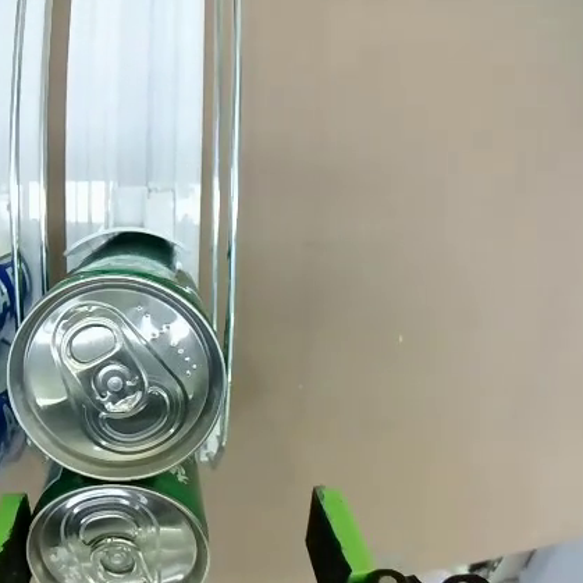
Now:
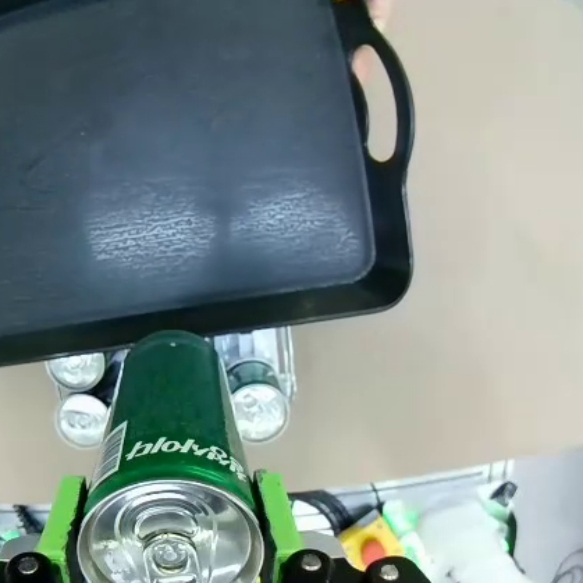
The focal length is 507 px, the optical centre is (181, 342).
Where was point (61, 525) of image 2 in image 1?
on the gripper
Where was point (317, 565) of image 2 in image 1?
on the gripper
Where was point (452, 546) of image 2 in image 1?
out of view
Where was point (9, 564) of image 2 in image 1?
on the gripper
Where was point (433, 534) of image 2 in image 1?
out of view
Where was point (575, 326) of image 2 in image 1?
out of view
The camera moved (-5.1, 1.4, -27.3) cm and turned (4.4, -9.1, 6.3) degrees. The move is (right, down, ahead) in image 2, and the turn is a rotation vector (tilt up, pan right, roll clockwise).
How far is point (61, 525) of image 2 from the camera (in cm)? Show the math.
Same point in image 1: it moves with the camera, so can't triangulate
Estimated depth ~ 11.3 cm
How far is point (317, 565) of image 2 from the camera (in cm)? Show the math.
Same point in image 1: it moves with the camera, so can't triangulate
Estimated depth ~ 9.7 cm
